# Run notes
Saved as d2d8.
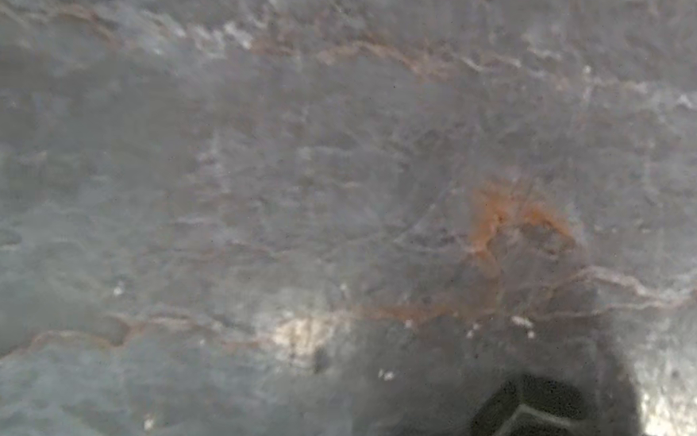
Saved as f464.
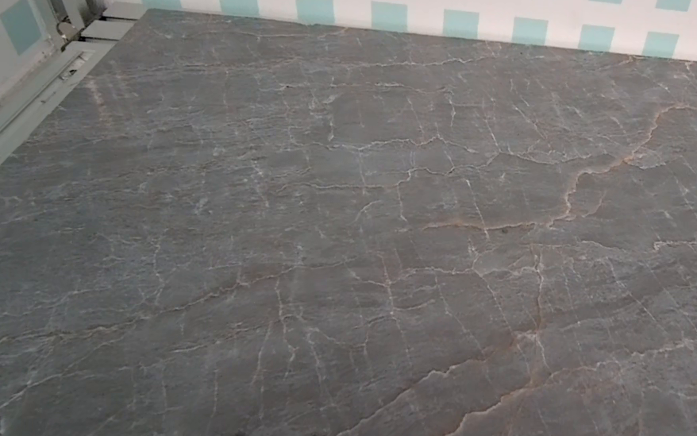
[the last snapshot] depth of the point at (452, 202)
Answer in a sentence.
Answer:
The camera is 0.286 m from the point at (452, 202).
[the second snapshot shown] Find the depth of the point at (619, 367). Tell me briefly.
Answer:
Roughly 0.212 m.
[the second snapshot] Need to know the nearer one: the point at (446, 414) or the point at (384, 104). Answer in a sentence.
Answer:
The point at (446, 414) is the nearer one.
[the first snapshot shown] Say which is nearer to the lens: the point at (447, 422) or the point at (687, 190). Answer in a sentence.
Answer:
The point at (687, 190) is closer.
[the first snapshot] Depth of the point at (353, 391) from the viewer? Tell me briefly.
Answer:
Close to 0.101 m.
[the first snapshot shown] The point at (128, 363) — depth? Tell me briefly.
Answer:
Roughly 0.110 m.
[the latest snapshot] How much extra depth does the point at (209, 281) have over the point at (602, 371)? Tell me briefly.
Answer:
Just about 0.055 m.
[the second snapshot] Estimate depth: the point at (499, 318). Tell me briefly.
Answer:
Around 0.237 m.
